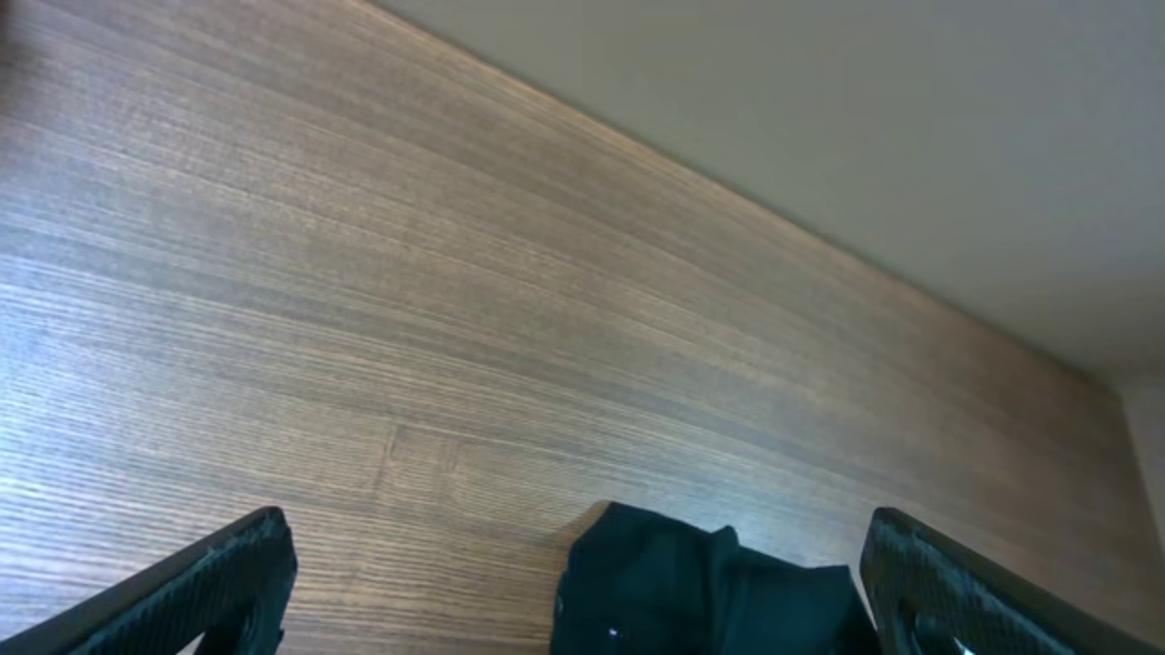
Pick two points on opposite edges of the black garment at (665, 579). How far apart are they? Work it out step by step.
Real size: about 18.1 cm
Edges: (561, 579), (850, 579)
Size in the image = 850 - 561 = 289 px
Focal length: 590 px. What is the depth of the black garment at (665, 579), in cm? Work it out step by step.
Distance = focal length * real size / size in the image = 590 * 18.1 / 289 = 37.0 cm
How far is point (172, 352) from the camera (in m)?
0.289
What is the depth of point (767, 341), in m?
0.503
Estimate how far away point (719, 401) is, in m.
0.454
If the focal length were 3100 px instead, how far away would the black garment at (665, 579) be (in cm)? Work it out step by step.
Distance = focal length * real size / size in the image = 3100 * 18.1 / 289 = 194.2 cm
